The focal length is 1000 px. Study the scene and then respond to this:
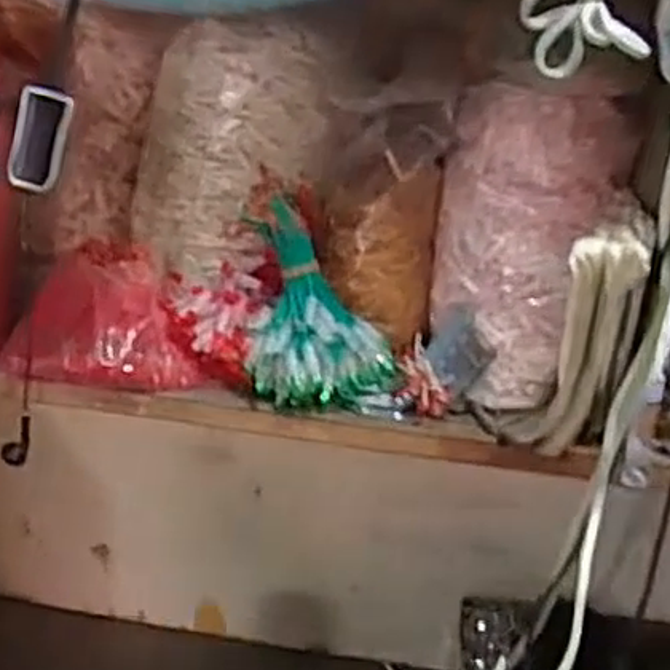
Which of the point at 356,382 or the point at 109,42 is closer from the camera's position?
the point at 356,382

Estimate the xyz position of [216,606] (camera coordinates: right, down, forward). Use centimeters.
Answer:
(-10.7, 24.5, 87.5)

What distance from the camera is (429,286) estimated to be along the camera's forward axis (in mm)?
674

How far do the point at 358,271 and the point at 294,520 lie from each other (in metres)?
0.267

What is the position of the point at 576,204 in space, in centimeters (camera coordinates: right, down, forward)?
(15.1, -8.1, 64.9)

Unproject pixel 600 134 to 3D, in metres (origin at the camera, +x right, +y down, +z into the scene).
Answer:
(0.161, -0.121, 0.634)

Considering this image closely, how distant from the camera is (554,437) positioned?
1.826ft

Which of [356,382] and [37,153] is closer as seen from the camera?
[37,153]

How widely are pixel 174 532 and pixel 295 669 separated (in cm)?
16.1

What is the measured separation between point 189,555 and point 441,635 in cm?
23.4

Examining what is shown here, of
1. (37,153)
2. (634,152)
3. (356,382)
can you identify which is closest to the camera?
(37,153)

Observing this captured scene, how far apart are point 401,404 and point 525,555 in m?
0.261

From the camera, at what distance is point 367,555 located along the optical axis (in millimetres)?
836

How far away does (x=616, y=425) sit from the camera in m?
0.553

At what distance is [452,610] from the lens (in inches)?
33.17

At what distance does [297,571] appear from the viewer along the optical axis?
850 millimetres

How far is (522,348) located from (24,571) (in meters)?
0.518

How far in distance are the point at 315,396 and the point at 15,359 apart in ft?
0.602

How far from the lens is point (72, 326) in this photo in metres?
0.593

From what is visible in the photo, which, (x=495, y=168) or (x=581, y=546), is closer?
(x=581, y=546)

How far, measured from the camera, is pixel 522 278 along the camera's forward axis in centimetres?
63.8

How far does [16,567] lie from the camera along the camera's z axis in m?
0.887

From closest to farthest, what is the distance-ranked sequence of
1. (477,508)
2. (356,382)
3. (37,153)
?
1. (37,153)
2. (356,382)
3. (477,508)
